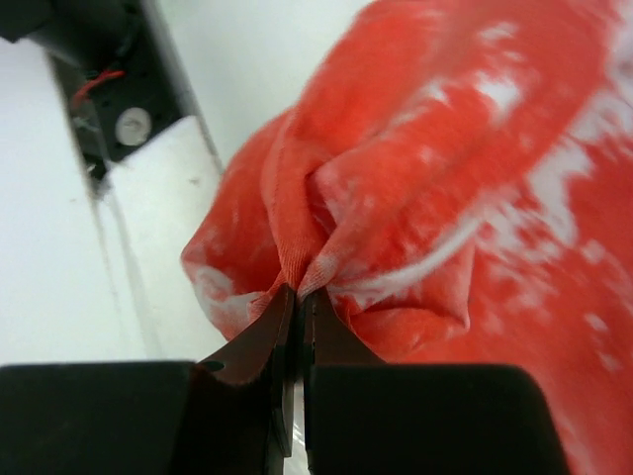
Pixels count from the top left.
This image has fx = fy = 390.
the surface at (16, 143) to the surface at (272, 448) straight line (cm)	42.0
farthest of the surface at (565, 211) and the surface at (272, 448)	surface at (565, 211)
closer to viewer the surface at (93, 121) vs the surface at (481, 16)	surface at (481, 16)
camera depth of the surface at (552, 272) (cm)	19.5
measured depth of the surface at (16, 143) (cm)	35.7
distance from camera to the surface at (86, 253) (cm)	30.8
